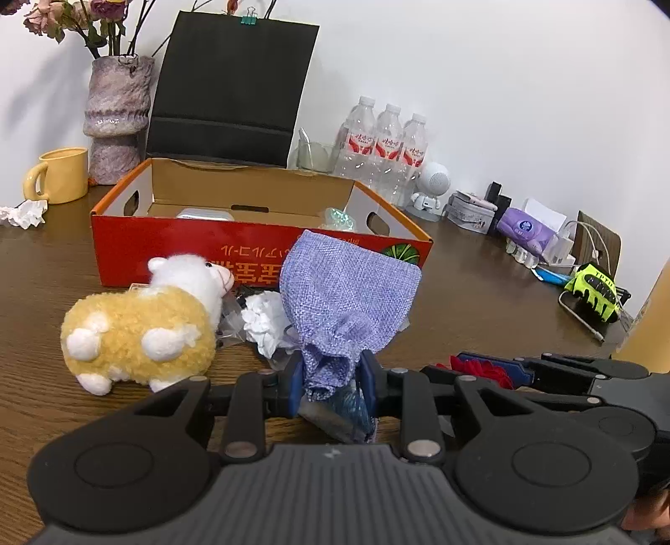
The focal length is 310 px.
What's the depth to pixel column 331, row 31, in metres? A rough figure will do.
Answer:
0.49 m
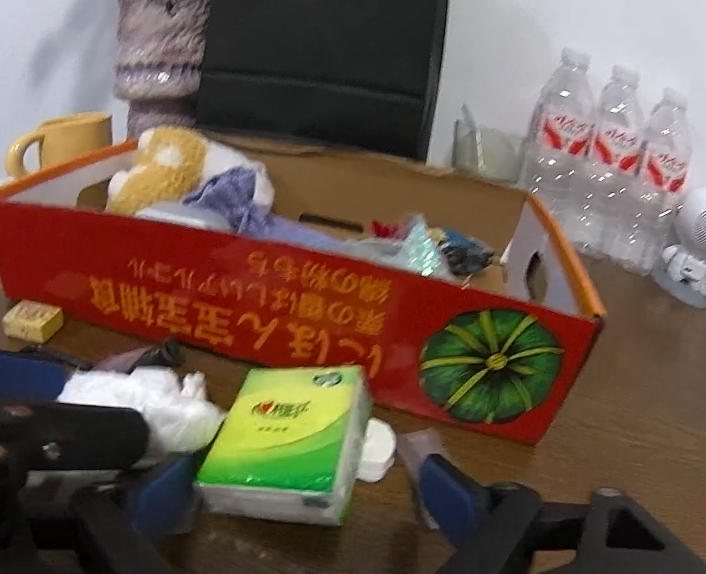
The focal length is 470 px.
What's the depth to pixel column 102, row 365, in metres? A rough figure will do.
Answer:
0.19 m
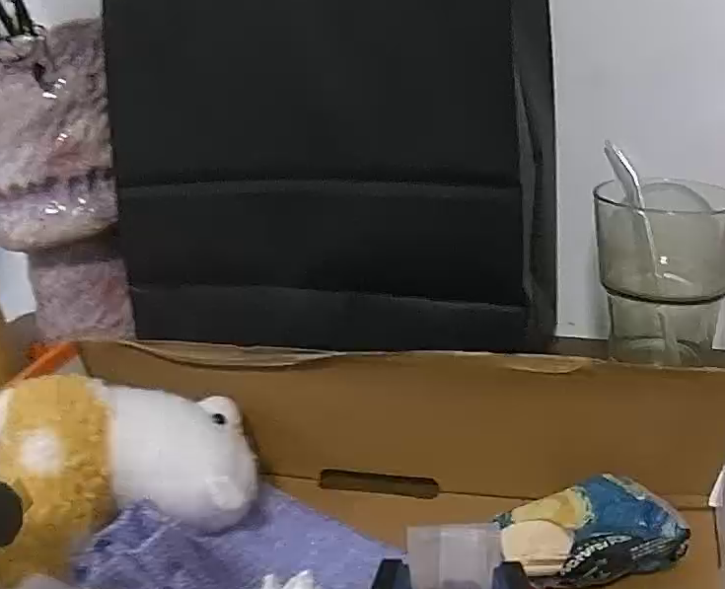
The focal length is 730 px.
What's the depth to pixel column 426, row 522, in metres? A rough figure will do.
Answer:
0.31 m
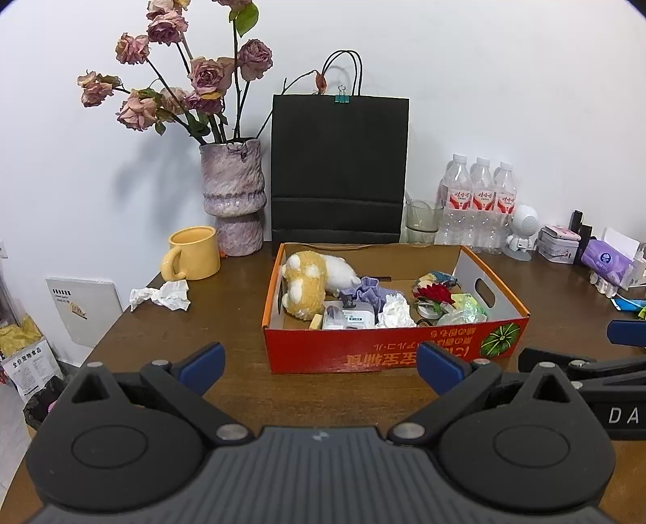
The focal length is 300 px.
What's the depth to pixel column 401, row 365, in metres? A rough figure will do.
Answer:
0.34 m
